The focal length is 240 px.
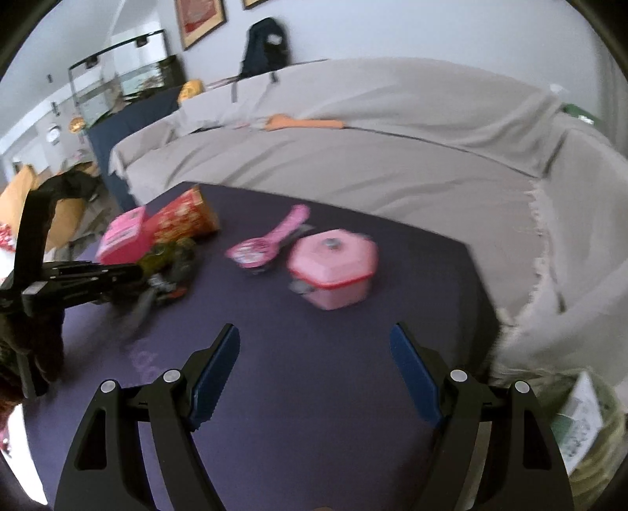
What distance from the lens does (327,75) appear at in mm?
709

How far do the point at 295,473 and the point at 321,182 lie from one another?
43.6 centimetres

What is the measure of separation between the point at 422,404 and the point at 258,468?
108 millimetres

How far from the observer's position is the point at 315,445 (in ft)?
0.377

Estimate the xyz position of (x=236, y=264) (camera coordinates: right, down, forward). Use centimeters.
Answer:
(-8.2, 0.0, 24.6)

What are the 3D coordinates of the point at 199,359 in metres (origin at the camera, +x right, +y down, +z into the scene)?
(-0.043, 0.035, 0.079)

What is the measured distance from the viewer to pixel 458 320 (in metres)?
0.168

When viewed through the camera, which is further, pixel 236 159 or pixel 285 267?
pixel 236 159

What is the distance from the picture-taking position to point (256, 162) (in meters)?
0.580

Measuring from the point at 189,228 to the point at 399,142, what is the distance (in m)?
0.576

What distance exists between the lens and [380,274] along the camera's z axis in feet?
0.701

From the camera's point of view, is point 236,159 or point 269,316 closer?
point 269,316

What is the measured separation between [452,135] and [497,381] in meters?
0.668

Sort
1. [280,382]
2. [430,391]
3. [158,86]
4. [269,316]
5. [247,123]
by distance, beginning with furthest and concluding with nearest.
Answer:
[158,86] > [247,123] > [269,316] > [280,382] > [430,391]

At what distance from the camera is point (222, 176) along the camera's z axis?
0.554 metres

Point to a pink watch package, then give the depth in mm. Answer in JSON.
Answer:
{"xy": [271, 239], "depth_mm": 244}

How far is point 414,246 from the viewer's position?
236 millimetres

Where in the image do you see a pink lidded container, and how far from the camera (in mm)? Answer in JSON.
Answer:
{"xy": [333, 271], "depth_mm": 174}

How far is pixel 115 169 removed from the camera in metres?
1.270
